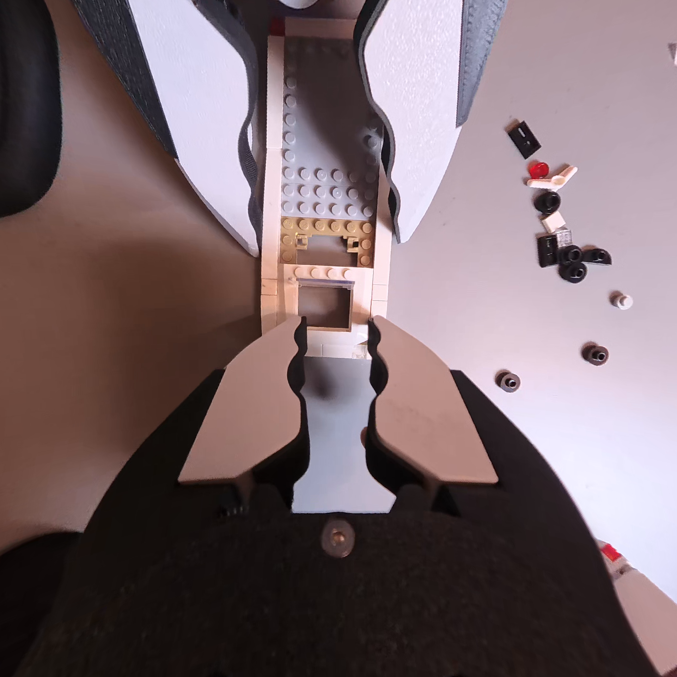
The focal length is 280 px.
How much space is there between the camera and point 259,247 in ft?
0.469

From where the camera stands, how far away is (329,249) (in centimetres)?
15.3

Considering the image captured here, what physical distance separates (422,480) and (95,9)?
0.454 ft

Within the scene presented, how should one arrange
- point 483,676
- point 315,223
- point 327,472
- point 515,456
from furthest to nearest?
point 327,472, point 315,223, point 515,456, point 483,676

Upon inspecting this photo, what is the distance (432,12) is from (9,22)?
7.35 inches

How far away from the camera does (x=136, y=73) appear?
80mm

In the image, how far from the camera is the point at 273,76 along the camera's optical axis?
0.135 metres

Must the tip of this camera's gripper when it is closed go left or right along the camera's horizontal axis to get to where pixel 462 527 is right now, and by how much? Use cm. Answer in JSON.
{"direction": "right", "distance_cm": 2.3}

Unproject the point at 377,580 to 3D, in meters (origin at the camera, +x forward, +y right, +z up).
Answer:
(0.045, 0.006, -0.038)

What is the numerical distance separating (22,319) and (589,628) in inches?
9.79

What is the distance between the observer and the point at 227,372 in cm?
9.3

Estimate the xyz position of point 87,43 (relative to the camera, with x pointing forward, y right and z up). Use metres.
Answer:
(0.140, -0.124, 0.146)

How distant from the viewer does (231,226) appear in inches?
4.94

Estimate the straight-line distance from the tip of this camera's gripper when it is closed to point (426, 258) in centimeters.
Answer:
6.0

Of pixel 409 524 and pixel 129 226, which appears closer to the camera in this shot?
pixel 409 524

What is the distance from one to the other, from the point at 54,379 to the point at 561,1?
32.9 centimetres

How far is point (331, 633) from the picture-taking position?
4.0 cm

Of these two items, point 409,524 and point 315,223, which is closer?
point 409,524

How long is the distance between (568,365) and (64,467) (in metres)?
0.301

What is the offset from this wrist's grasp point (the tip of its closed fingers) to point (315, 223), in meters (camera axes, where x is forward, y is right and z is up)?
(0.002, -0.011, 0.051)

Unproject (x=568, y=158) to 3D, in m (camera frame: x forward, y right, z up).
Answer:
(0.147, 0.118, 0.093)

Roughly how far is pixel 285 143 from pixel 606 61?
0.164m

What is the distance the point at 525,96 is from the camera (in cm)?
14.3

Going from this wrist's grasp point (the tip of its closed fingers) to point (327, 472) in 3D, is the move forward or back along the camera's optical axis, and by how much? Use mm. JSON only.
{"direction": "forward", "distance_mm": 26}

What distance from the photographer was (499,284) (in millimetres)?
155

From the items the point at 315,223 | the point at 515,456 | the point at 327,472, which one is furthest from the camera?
the point at 327,472
